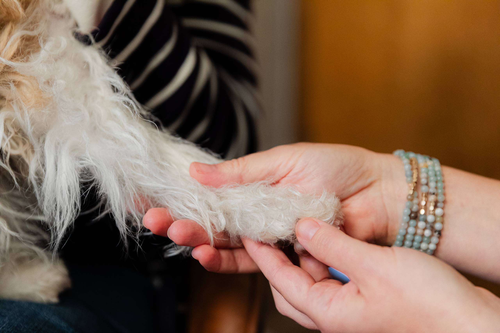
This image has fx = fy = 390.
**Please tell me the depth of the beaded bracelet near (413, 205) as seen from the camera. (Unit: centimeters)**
24.0 cm

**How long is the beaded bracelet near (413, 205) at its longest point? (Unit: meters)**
0.060 m

